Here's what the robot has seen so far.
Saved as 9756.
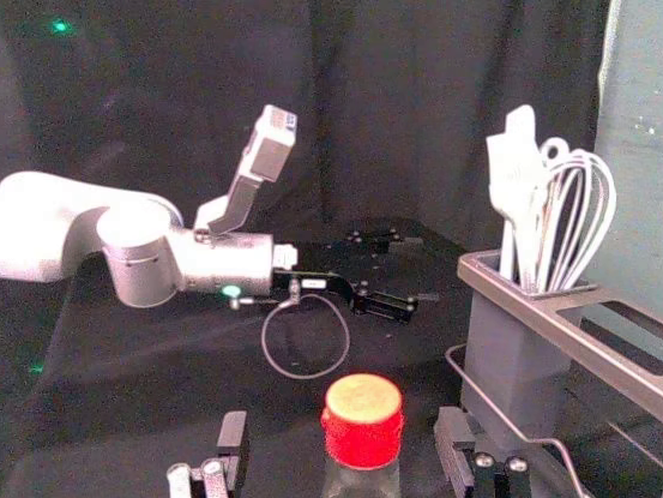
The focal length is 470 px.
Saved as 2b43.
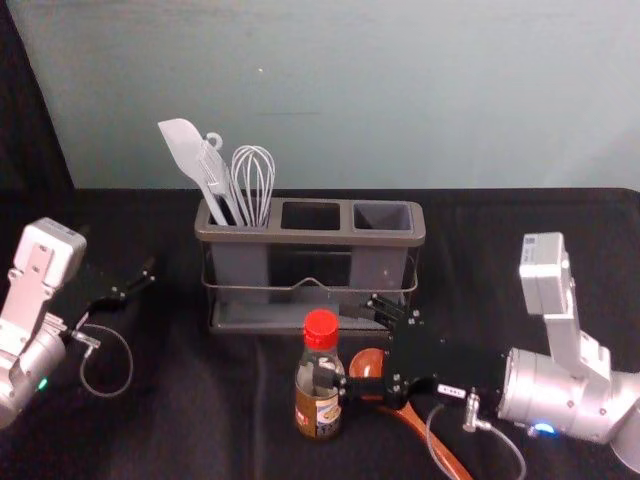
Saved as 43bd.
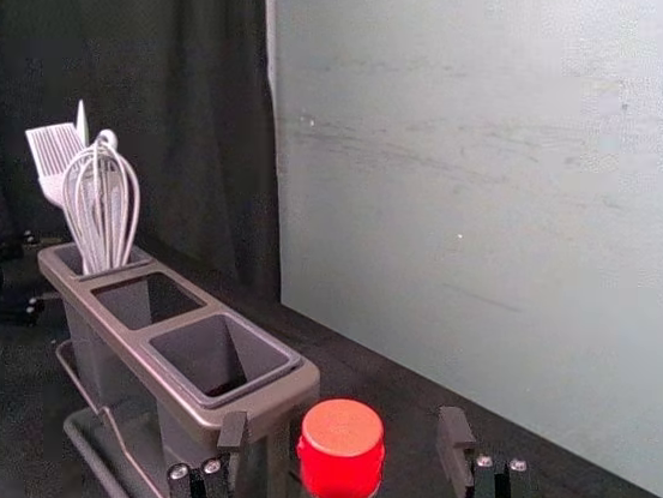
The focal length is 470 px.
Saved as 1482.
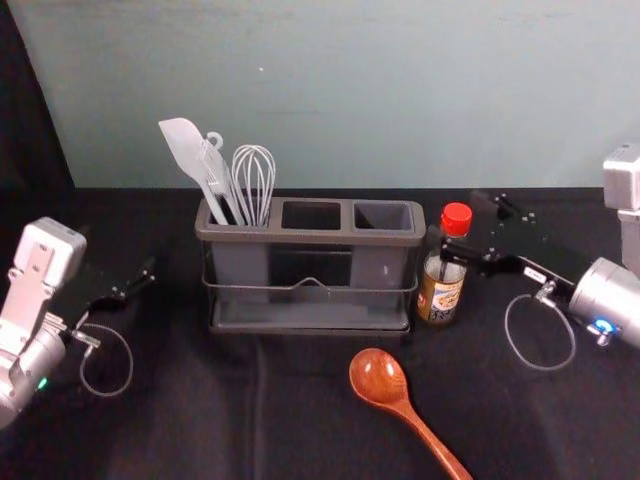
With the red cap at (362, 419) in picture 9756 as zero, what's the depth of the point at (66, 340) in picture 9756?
About 35.2 centimetres.
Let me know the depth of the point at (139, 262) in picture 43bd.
About 30.7 centimetres.
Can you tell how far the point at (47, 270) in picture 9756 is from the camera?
About 38.8 centimetres.
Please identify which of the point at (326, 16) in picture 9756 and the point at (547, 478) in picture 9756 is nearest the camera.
The point at (547, 478) in picture 9756.
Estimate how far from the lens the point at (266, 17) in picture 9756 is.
About 73.1 centimetres.
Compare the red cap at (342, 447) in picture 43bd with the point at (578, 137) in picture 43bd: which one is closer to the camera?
The red cap at (342, 447) in picture 43bd.
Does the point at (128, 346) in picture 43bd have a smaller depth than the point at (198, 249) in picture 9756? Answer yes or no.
Yes.
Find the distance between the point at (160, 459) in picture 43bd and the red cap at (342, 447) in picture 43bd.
About 23.3 centimetres.
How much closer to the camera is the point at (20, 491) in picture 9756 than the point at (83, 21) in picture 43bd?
40.4 centimetres.
